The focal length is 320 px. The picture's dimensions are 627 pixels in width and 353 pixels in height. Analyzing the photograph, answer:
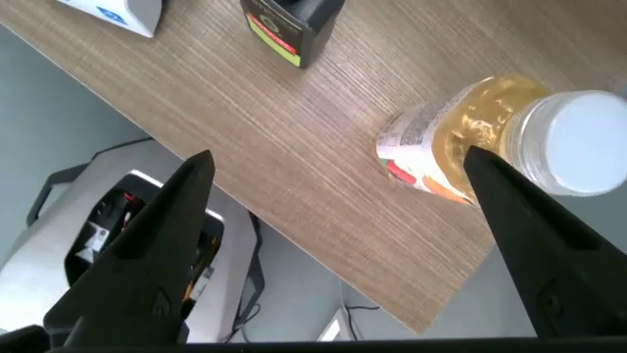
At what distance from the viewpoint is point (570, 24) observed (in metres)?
0.294

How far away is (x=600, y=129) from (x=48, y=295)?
898 mm

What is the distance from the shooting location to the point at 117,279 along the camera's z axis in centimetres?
7.0

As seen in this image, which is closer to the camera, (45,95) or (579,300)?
(579,300)

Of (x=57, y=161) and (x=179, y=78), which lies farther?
(x=57, y=161)

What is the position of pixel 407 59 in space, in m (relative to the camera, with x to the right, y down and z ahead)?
(0.084, -0.104, 0.286)

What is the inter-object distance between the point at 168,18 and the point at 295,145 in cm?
15.1

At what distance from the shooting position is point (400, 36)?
0.929ft

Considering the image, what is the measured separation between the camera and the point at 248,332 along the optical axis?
1.050 m

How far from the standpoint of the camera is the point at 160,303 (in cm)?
7.9

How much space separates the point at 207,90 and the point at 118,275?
0.754 ft

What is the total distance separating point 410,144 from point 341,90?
0.100 metres

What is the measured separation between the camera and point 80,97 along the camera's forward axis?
896 mm

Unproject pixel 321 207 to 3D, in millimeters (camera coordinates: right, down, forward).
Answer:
(8, 29, 295)

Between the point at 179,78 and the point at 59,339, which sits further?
the point at 179,78

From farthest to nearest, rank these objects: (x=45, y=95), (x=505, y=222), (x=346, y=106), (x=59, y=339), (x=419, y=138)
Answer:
(x=45, y=95), (x=346, y=106), (x=419, y=138), (x=505, y=222), (x=59, y=339)

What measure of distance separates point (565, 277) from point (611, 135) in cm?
8.8

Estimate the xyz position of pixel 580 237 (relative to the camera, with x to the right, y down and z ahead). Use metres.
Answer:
(0.067, 0.016, 0.079)

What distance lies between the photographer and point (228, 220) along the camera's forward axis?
0.824 metres

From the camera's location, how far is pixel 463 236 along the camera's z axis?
1.026 ft

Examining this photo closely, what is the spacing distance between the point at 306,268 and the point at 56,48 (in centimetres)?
90.8

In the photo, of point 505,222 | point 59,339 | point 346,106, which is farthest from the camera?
point 346,106

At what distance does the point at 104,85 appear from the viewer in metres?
0.268
